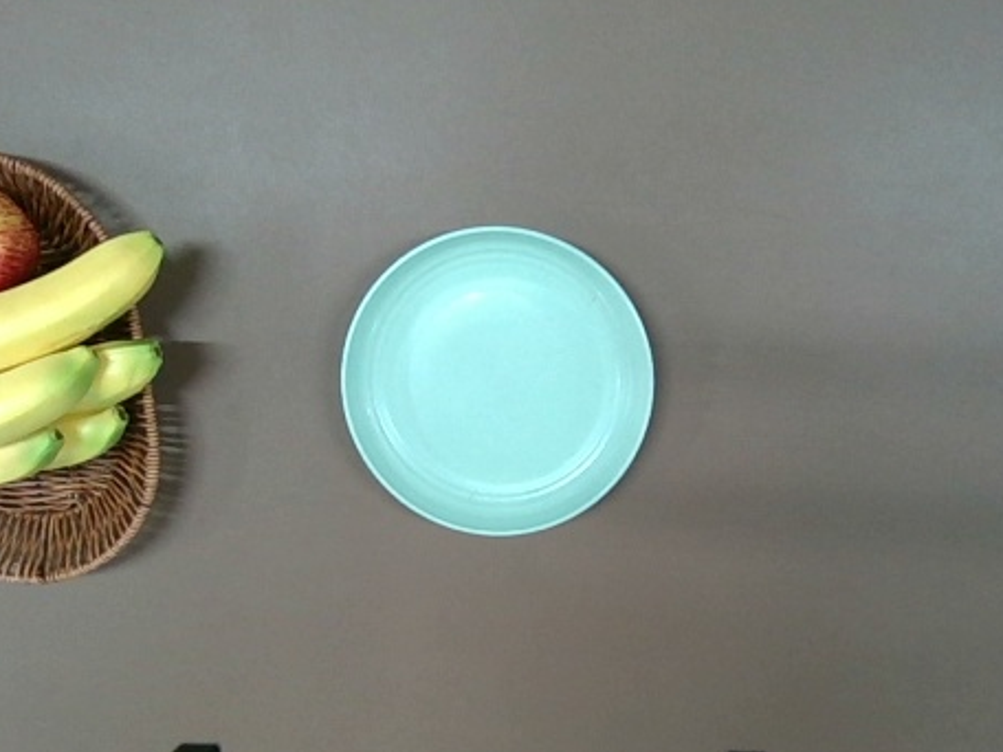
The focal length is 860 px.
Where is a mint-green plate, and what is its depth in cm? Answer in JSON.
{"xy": [500, 359], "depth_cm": 56.1}
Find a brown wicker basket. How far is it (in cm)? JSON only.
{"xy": [53, 524], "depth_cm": 58.8}
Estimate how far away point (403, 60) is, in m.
0.515
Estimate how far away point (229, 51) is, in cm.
51.5
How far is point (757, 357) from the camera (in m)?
0.560
